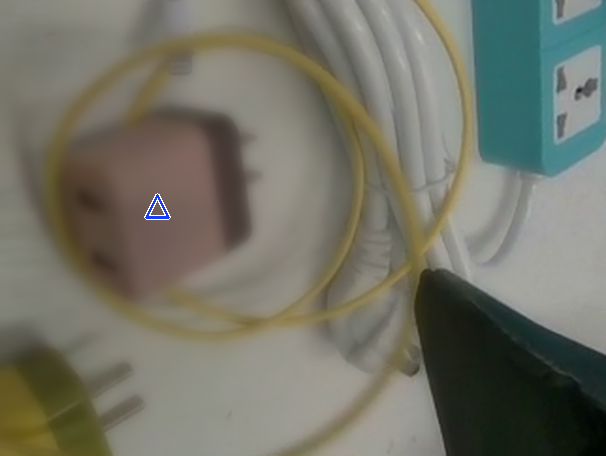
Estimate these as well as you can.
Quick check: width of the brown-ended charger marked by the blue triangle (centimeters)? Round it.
5
